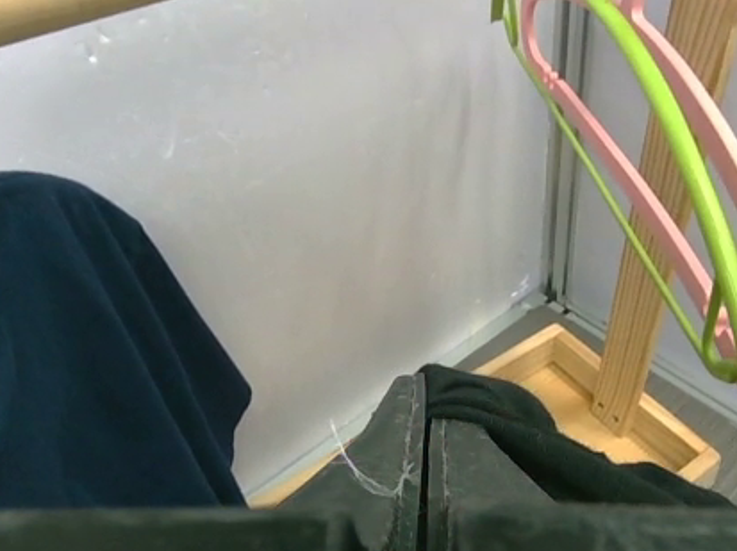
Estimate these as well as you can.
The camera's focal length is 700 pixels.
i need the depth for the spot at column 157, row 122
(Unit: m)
0.508 m
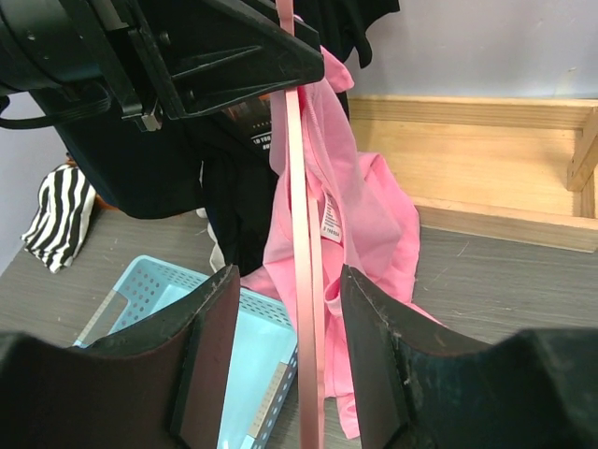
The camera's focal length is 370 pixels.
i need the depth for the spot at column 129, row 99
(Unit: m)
0.172 m
